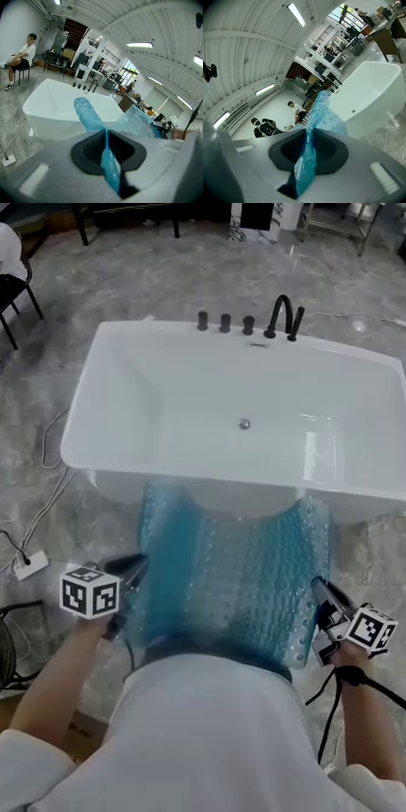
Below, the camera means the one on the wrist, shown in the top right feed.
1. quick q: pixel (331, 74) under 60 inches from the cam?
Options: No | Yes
No
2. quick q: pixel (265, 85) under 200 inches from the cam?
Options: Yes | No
Yes
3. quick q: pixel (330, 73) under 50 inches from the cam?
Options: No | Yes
No
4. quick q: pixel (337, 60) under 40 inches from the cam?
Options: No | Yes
No
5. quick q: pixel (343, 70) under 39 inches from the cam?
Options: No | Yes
No
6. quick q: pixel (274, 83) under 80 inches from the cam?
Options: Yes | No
No
